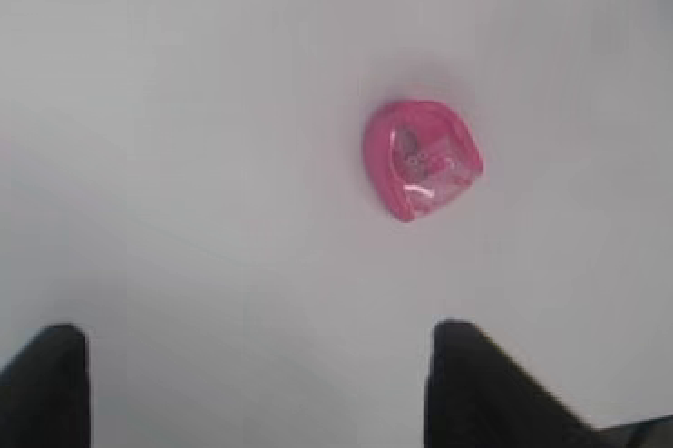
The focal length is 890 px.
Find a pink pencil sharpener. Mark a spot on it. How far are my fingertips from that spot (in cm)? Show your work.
Where the fingertips would meet: at (261, 388), depth ≈ 12.0 cm
Pink pencil sharpener: at (423, 158), depth ≈ 31.3 cm
Ahead = object depth − fingertip depth = 31.3 − 12.0 = 19.3 cm
Right of the fingertips ≈ 6.1 cm
Down from the fingertips ≈ -3.0 cm
Straight-line distance = √(ahead² + right² + down²) = √(19.3² + 6.1² + (-3.0)²) = 20.5 cm
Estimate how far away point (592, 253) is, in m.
0.35
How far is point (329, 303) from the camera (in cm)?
32.2
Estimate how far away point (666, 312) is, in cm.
36.1
